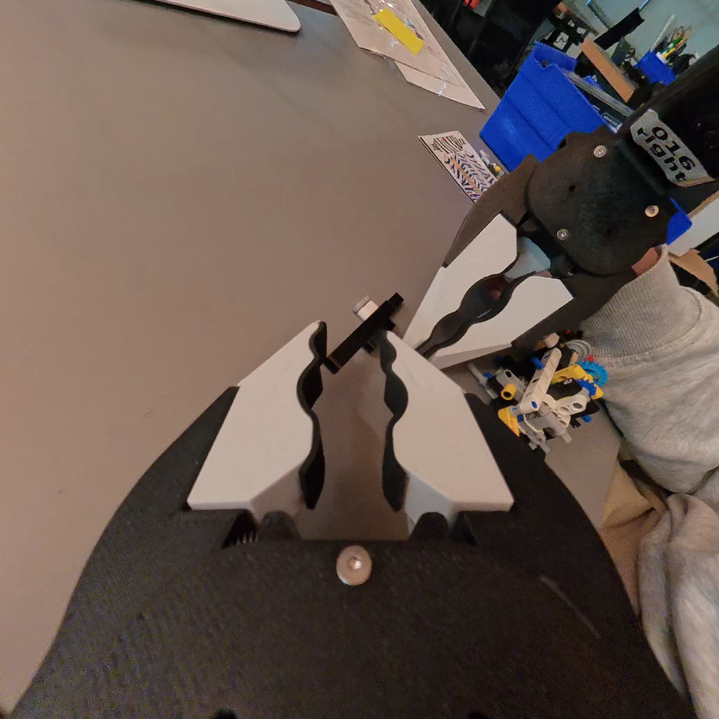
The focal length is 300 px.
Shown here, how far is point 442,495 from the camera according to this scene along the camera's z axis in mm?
65

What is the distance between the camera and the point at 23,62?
16.3 centimetres

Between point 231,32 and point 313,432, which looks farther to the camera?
point 231,32

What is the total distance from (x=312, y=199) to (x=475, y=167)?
27.4 cm

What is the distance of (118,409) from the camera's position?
122mm

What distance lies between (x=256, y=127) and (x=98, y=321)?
0.622ft

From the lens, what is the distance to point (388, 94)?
1.169 feet

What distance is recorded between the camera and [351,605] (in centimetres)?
4.6

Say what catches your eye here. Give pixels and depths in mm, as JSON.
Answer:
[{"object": "black beam assembly", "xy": [361, 338], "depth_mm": 167}, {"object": "grey table", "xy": [155, 194], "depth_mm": 168}, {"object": "grey sleeve", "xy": [661, 369], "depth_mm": 248}, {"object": "printed striped sheet", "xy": [463, 167], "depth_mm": 370}, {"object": "half-built model", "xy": [545, 404], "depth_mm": 192}, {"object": "yellow slip", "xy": [397, 23], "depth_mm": 466}]

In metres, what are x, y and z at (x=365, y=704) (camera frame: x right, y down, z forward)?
(0.001, 0.043, 0.037)

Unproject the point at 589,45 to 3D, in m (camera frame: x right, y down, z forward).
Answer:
(0.884, -1.206, 1.157)

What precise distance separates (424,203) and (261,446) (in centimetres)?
29.5

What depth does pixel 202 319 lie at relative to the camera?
15.2 cm

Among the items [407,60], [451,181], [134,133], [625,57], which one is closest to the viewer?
[134,133]

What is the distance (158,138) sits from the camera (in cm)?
18.3

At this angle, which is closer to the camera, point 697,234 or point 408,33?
point 697,234

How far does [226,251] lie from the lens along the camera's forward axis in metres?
0.17

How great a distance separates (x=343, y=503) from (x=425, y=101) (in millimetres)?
491
